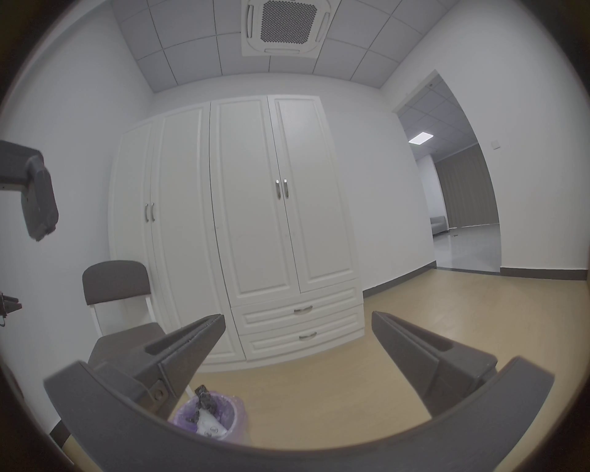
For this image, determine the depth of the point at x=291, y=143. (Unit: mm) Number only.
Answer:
899
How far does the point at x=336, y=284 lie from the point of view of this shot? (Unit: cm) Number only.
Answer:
91.5
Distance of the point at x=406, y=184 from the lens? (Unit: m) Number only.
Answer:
1.744
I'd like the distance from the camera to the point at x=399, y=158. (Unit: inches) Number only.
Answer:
68.7
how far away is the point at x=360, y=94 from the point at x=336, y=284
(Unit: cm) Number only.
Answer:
252.6
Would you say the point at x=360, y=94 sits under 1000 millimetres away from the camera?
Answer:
nope
